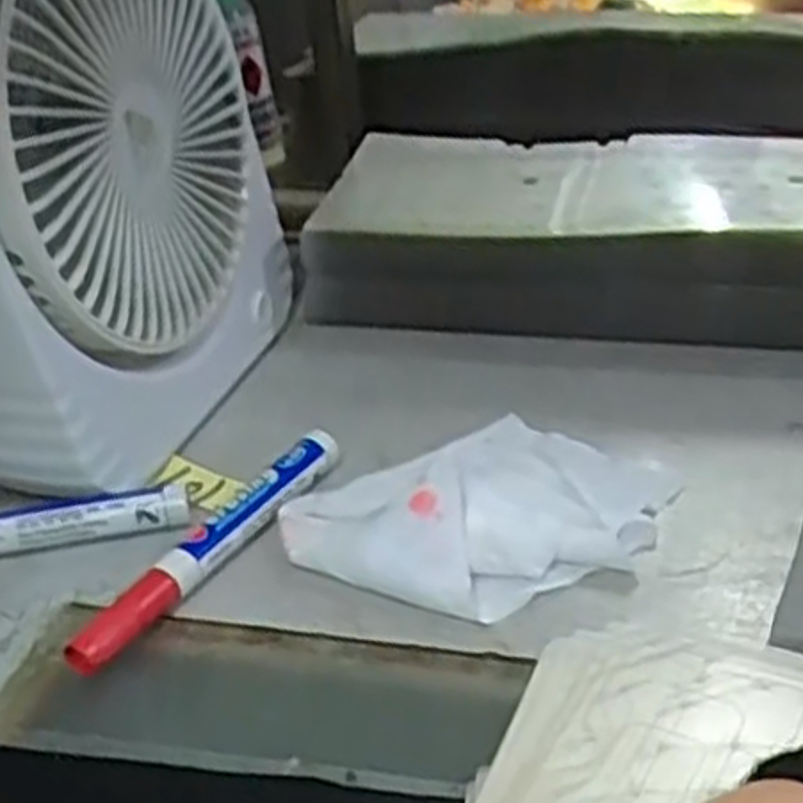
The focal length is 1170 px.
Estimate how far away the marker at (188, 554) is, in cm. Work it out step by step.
Edge pixels: (70, 666), (333, 439)
Actual size across the line of sight: about 12.7 cm
Apparent size = sqrt((333 - 70)^2 + (666 - 439)^2) = 347 px
Distance = focal length * actual size / apparent size = 1170 * 12.7 / 347 = 42.8 cm
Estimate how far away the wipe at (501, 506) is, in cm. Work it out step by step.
Edge pixels: (278, 523), (676, 481)
Actual size across the line of sight: about 15.0 cm
Apparent size = sqrt((676 - 278)^2 + (523 - 481)^2) = 400 px
Distance = focal length * actual size / apparent size = 1170 * 15.0 / 400 = 43.9 cm
